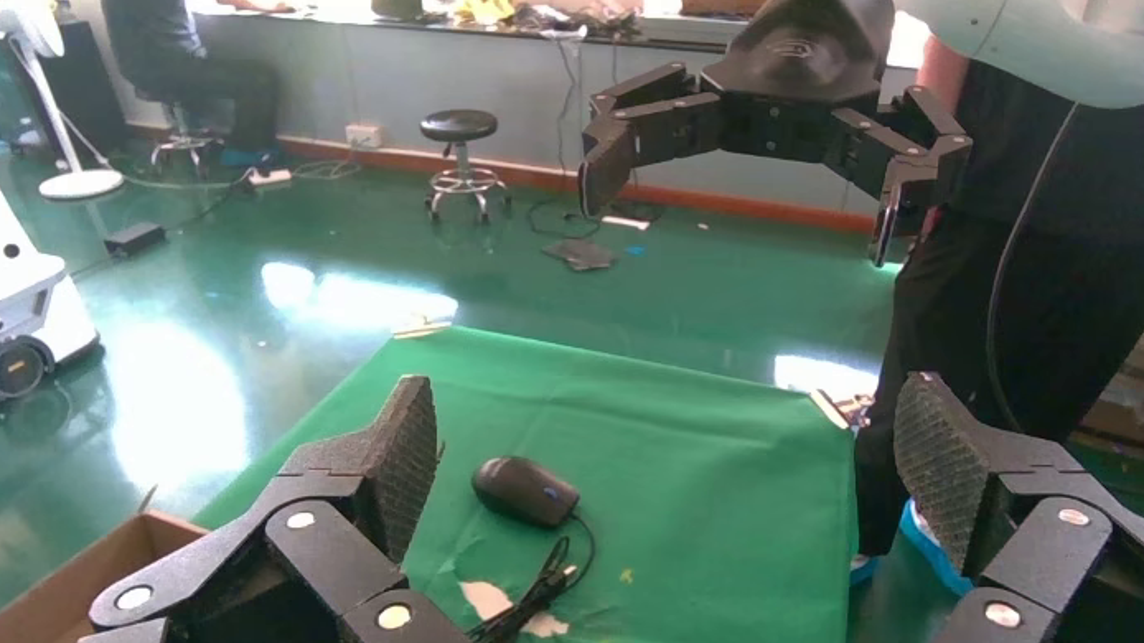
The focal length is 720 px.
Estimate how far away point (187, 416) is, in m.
2.08
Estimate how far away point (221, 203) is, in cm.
340.2
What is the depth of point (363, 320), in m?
2.56
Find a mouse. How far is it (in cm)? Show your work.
Location: (523, 490)
Endpoints: (475, 471), (579, 512)
Apparent size = sqrt((579 - 475)**2 + (512 - 471)**2) = 112 px
Real size ~ 10.7 cm
Distance from the camera = focal length * real size / apparent size = 720 * 10.7 / 112 = 68.8 cm
